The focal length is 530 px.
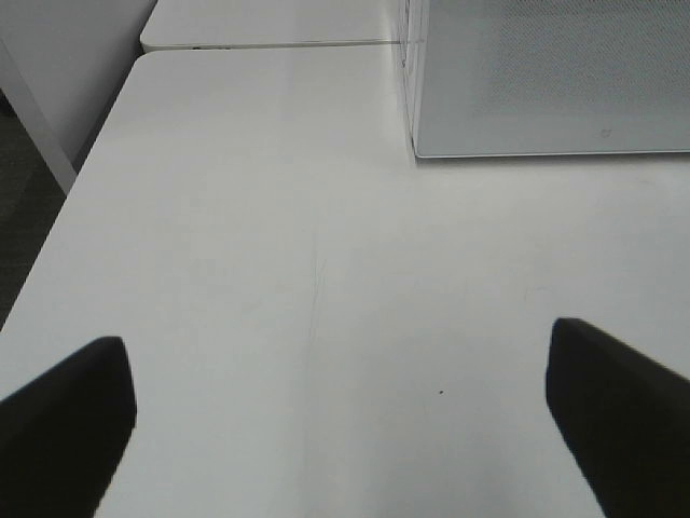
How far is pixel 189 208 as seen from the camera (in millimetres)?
508

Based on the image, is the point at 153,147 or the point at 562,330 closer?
the point at 562,330

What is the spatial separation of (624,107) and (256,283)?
1.164 feet

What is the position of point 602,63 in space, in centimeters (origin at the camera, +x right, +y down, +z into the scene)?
(21.2, -14.1, 44.0)

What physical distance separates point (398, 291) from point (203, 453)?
0.186 meters

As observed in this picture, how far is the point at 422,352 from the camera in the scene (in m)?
0.394

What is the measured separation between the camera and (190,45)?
71.6cm

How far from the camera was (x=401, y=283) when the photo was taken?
43.7 cm

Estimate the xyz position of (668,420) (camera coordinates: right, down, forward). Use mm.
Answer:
(50, 28, 82)

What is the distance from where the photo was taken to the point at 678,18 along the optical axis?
411 millimetres

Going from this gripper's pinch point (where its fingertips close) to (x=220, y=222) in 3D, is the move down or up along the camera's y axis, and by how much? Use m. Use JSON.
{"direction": "up", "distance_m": 0.043}

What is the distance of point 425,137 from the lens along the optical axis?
1.633 feet

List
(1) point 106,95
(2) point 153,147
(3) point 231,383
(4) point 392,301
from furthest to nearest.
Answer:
(1) point 106,95 → (2) point 153,147 → (4) point 392,301 → (3) point 231,383

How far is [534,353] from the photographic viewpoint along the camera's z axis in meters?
0.390

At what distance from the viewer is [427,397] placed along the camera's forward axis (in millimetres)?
371

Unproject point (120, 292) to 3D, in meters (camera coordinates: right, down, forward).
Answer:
(-0.185, 0.048, 0.445)

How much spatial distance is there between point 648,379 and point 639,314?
36.2 cm

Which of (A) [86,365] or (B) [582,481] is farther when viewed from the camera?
(B) [582,481]

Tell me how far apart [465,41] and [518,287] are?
0.200 metres

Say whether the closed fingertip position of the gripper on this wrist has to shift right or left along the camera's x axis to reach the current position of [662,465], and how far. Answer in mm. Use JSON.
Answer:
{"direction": "right", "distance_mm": 50}

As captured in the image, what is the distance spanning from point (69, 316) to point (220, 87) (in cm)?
33.1

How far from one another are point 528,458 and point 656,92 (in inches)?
12.79

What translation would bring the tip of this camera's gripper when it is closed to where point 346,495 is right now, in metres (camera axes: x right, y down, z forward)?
(0.002, 0.129, 0.210)

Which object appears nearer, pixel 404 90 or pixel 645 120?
pixel 645 120

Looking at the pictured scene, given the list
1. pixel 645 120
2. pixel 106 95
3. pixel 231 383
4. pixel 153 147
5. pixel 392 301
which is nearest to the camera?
pixel 231 383

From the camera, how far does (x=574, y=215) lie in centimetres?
47.6

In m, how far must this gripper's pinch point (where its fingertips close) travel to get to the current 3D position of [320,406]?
0.265
